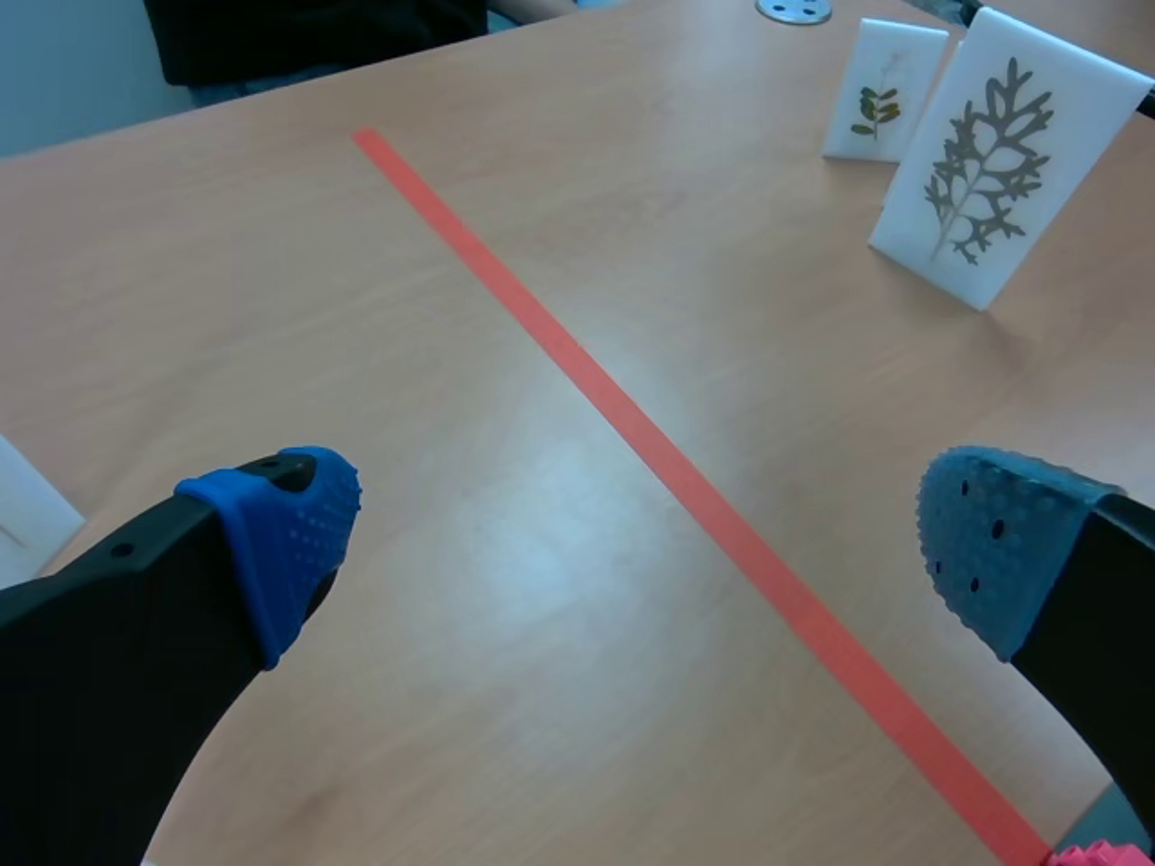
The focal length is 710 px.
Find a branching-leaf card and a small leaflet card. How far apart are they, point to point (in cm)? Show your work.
Branching-leaf card: at (1002, 152), depth ≈ 37.4 cm
Small leaflet card: at (885, 92), depth ≈ 49.3 cm
Offset across the image ≈ 9.2 cm
Depth offset = 49.3 - 37.4 = 11.9 cm
Total distance = √(offset across the image² + depth offset²) = √(9.2² + 11.9²) = 15.0 cm
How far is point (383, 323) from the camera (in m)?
0.399
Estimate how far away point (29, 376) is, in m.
0.368
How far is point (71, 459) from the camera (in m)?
0.342
